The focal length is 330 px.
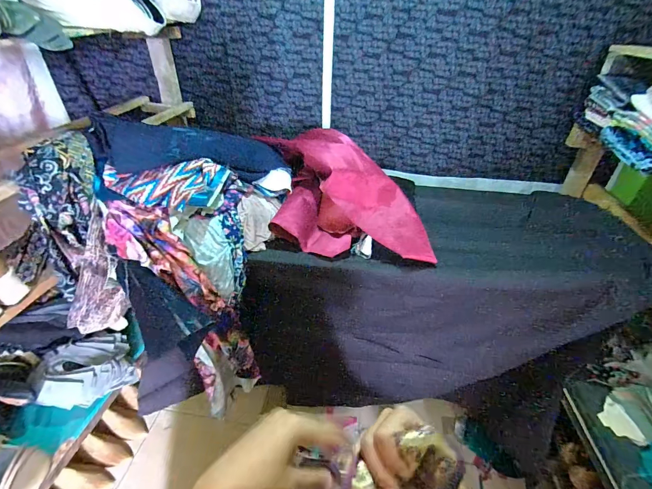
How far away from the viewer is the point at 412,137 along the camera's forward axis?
1206 millimetres

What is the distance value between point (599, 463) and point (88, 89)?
1.84 meters

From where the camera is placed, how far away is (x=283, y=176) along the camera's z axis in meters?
0.87

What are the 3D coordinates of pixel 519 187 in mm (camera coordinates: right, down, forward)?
(750, -219, 1283)

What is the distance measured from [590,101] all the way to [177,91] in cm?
131.2

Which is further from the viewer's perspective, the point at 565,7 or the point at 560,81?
the point at 560,81

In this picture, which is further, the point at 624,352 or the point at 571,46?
the point at 571,46

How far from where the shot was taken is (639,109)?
2.686 feet

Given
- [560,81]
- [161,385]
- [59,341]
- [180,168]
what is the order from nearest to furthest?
[180,168] < [59,341] < [161,385] < [560,81]

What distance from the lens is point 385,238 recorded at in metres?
0.78

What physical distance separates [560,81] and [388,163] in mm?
591

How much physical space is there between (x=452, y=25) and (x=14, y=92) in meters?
1.35

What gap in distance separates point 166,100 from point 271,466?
47.67 inches

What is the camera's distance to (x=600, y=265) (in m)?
0.89

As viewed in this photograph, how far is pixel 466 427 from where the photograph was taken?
4.266 feet

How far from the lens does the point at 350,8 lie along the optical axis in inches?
38.69

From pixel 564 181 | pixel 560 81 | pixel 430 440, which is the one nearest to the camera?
pixel 430 440

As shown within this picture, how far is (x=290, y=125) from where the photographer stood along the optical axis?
1185mm

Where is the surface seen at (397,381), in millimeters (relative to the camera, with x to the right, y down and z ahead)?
(231, 442, 1073)

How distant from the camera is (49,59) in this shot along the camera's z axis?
1080 millimetres

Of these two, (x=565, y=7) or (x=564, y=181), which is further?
(x=564, y=181)

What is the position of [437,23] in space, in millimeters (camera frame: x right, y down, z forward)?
(338, -667, 1000)

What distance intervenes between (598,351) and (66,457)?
1.27 metres
